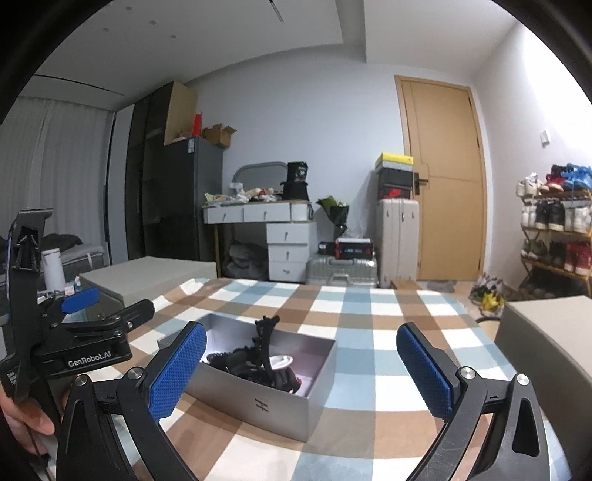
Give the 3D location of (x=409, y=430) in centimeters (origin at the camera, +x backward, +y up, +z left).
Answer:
(-15.4, -16.6, -10.2)

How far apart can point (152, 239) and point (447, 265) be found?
3.101 metres

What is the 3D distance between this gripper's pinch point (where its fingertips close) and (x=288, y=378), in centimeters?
10.5

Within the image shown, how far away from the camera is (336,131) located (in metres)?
1.932

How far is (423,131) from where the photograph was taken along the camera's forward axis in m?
1.741

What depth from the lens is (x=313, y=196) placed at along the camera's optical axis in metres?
2.096

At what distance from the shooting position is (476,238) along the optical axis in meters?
1.804

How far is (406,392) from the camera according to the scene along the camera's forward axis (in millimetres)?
208

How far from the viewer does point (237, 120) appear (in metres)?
2.115

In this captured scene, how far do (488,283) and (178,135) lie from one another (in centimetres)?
344.1

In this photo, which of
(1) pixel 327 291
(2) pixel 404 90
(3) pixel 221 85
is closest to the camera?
(1) pixel 327 291

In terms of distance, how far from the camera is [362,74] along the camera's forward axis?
1745 mm

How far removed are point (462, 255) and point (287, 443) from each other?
92.95 inches

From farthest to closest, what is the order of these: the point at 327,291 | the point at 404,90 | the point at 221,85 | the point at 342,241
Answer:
the point at 221,85, the point at 404,90, the point at 342,241, the point at 327,291

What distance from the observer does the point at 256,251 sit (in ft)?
6.831

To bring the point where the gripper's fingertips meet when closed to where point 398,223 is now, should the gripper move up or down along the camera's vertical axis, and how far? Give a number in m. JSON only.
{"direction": "up", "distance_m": 0.275}

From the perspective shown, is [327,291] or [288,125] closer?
[327,291]

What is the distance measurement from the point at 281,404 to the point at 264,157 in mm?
2301

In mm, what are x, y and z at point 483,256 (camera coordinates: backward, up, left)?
(-1800, 10, -1843)

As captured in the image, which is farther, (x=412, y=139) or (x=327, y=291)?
(x=412, y=139)

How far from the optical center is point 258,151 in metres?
2.129

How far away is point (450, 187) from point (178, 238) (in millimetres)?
2659

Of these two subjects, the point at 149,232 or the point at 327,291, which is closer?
the point at 327,291

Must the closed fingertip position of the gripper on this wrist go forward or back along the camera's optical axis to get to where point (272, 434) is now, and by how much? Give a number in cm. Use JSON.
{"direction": "forward", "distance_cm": 3.5}

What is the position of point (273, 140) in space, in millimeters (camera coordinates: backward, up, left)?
(-2074, 1180, 290)

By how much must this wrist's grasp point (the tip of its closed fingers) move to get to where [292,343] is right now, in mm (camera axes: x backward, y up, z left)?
(-121, -63, 13)

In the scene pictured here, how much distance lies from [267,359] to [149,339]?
0.251 m
